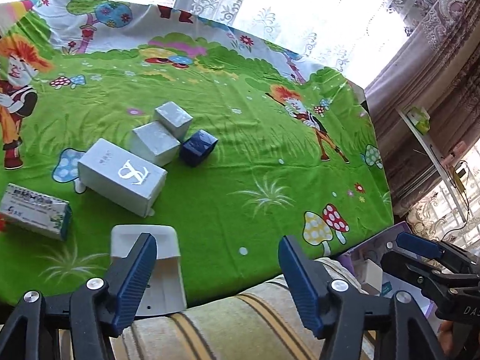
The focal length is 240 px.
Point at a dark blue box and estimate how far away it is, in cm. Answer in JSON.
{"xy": [199, 147], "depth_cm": 29.5}
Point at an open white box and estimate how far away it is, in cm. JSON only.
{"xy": [158, 278], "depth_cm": 19.6}
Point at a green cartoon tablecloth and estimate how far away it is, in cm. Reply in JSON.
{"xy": [240, 186], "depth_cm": 31.6}
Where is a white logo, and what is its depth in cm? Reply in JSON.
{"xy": [122, 176], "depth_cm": 21.4}
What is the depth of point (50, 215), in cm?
17.5
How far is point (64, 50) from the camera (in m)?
0.356
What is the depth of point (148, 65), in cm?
42.1
